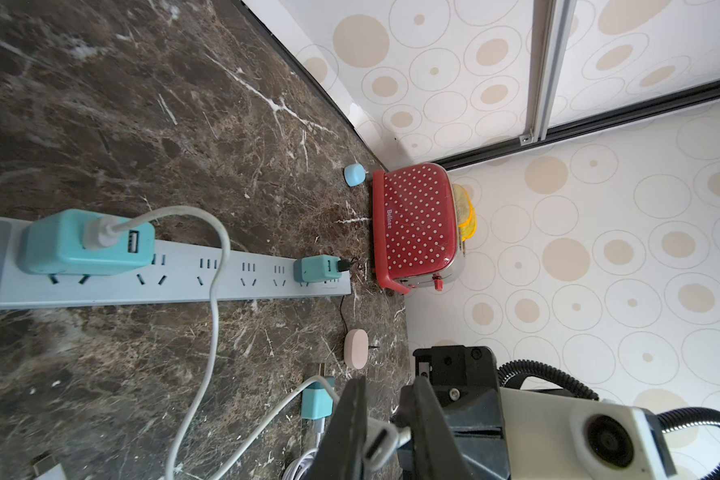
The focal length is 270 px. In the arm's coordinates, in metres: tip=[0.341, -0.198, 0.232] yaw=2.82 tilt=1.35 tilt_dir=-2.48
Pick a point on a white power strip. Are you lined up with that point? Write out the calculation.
White power strip: pixel (176, 278)
Where the gripper would land if lowered vertically: (62, 389)
Offset right in the picture ≈ 0.024 m
Offset up in the picture ≈ 0.072 m
Picture right, in the arm's axes = (cos(yaw), sin(yaw)) = (cos(2.82), sin(2.82)) = (-0.949, 0.316)
Picture up, in the arm's axes = (-sin(yaw), cos(yaw)) = (-0.316, -0.949)
Move = offset right × picture right + offset up × picture up = 0.024 × (-0.949, 0.316) + 0.072 × (-0.316, -0.949) = (-0.046, -0.061) m
Target = tip + move = (0.341, -0.198) + (-0.046, -0.061) = (0.295, -0.259) m
Distance to move = √((-0.046)² + (-0.061)²) = 0.076 m
Lined up (within 0.02 m)? 0.076 ≥ 0.02, so no
